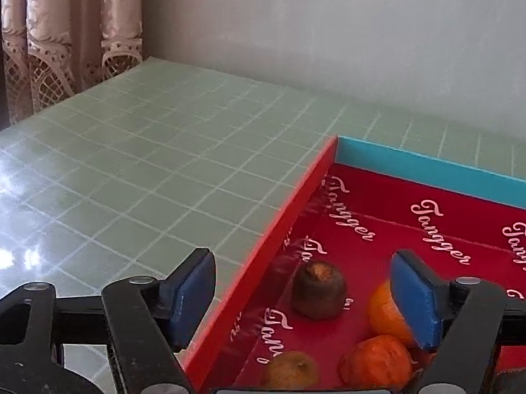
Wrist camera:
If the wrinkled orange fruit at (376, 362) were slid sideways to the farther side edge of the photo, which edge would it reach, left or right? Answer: left
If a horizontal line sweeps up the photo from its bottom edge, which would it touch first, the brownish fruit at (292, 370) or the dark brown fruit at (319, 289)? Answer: the brownish fruit
